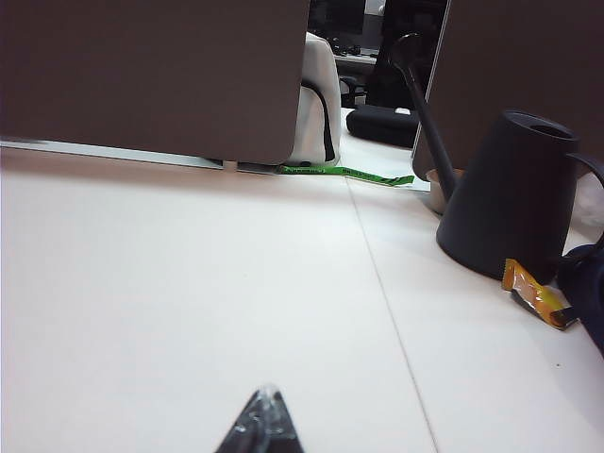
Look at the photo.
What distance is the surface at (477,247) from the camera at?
19.7 inches
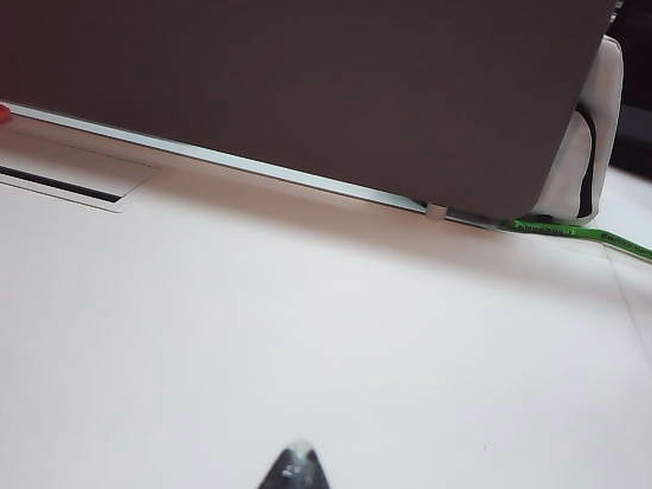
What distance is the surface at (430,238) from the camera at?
22.7 inches
